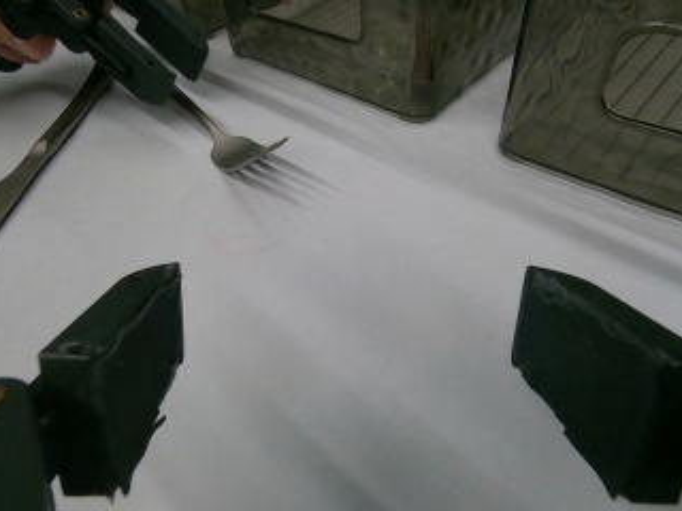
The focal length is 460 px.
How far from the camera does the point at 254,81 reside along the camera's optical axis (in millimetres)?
264

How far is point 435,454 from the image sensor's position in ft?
0.403

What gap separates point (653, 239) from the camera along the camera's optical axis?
6.61 inches

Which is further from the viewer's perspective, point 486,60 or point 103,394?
point 486,60

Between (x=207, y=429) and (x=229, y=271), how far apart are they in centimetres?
5.9

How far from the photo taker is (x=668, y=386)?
66 mm

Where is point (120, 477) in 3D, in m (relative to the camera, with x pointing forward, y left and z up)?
(0.064, 0.032, -0.032)

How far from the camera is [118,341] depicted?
0.064 m

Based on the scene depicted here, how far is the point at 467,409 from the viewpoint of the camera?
130mm

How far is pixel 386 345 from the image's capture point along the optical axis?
145mm

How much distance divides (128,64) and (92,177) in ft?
0.187

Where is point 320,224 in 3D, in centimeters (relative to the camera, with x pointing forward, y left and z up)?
(18.3, 0.8, 1.2)

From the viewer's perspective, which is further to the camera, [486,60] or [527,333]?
[486,60]

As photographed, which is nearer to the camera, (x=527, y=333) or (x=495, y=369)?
(x=527, y=333)

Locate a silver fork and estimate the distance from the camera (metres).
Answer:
(239, 150), 0.221 metres

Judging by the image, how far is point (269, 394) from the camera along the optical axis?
0.452 feet

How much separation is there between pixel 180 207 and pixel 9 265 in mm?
75
